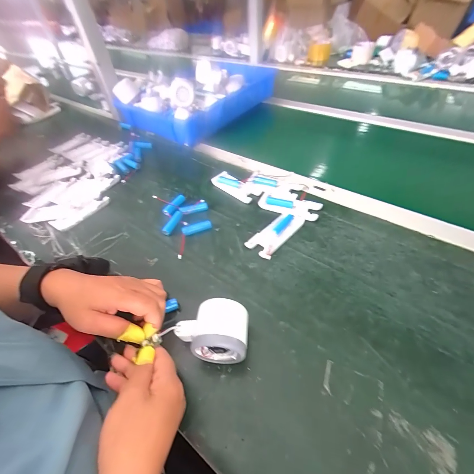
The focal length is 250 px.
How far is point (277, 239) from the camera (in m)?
0.40
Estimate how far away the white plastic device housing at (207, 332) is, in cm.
28.3
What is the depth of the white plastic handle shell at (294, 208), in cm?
45.0
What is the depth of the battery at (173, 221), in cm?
44.0
